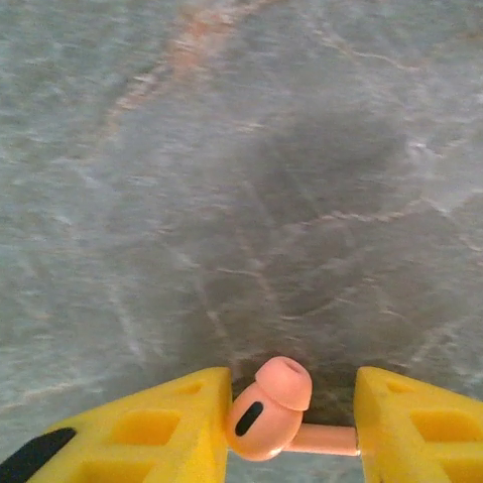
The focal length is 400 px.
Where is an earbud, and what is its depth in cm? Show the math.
Position in the image: (265, 414)
Endpoints: (238, 453), (304, 368)
Size in the image = sqrt((304 - 238)^2 + (453 - 368)^2) = 108 px
True size: about 2.3 cm
Depth = focal length * true size / size in the image = 400 * 2.3 / 108 = 8.5 cm
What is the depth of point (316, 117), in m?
0.084
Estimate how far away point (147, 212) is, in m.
0.090
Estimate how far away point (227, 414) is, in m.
0.086
